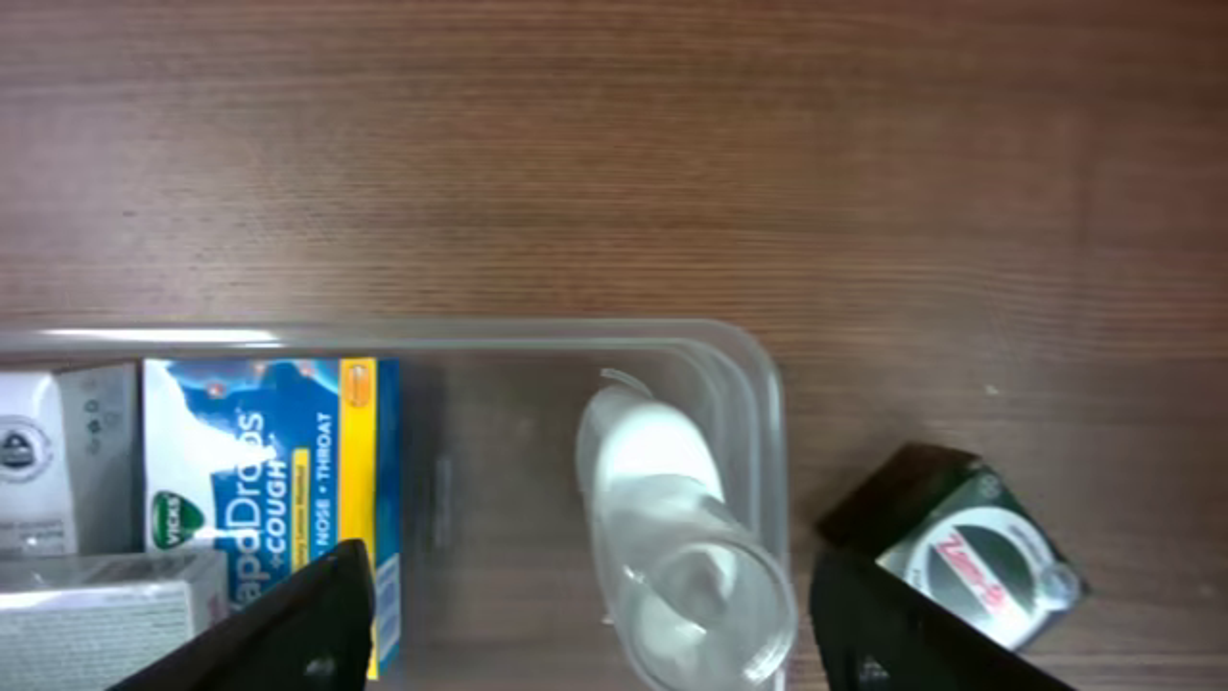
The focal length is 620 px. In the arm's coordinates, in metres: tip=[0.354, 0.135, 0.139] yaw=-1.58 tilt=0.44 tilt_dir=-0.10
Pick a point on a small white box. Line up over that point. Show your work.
Small white box: at (66, 409)
Going straight down, the gripper lands at: (592, 437)
Gap right in the image ~ -0.174 m
Gap up in the image ~ 0.012 m
Image right, in the arm's axes = (cos(yaw), sin(yaw)) = (cos(-1.58), sin(-1.58)) = (-0.009, -1.000)
Image up, in the arm's axes = (-sin(yaw), cos(yaw)) = (1.000, -0.009)
Move = gap right * image right + gap up * image up = -0.174 * (-0.009, -1.000) + 0.012 * (1.000, -0.009) = (0.014, 0.174) m
Goal = tip + move = (0.354, 0.135) + (0.014, 0.174) = (0.368, 0.309) m
Length of the move = sqrt(0.014**2 + 0.174**2) = 0.175 m
Lined up to begin with (within 0.02 m)? 0.175 >= 0.02, so no
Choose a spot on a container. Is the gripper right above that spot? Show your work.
Container: at (501, 375)
Going straight down, the gripper lands at: (592, 437)
Gap right in the image ~ -0.036 m
Gap up in the image ~ 0.023 m
Image right, in the arm's axes = (cos(yaw), sin(yaw)) = (cos(-1.58), sin(-1.58)) = (-0.009, -1.000)
Image up, in the arm's axes = (-sin(yaw), cos(yaw)) = (1.000, -0.009)
Move = gap right * image right + gap up * image up = -0.036 * (-0.009, -1.000) + 0.023 * (1.000, -0.009) = (0.023, 0.036) m
Goal = tip + move = (0.354, 0.135) + (0.023, 0.036) = (0.377, 0.171) m
Length of the move = sqrt(0.023**2 + 0.036**2) = 0.043 m
Lined up (within 0.02 m)? 0.043 >= 0.02, so no
